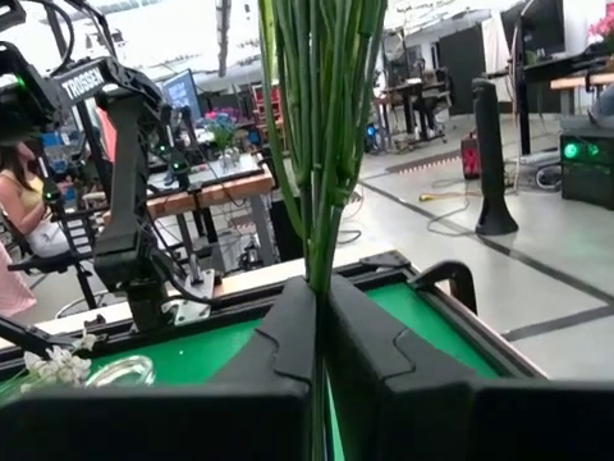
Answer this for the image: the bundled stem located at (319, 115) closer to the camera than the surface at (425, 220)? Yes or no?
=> yes
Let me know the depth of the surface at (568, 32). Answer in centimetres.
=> about 355.8 centimetres
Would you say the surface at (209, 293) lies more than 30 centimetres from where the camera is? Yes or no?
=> yes
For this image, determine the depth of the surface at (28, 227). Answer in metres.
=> about 2.093 metres
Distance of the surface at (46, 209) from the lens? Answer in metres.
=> about 2.086 metres
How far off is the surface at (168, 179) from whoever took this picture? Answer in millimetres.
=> about 2087 millimetres
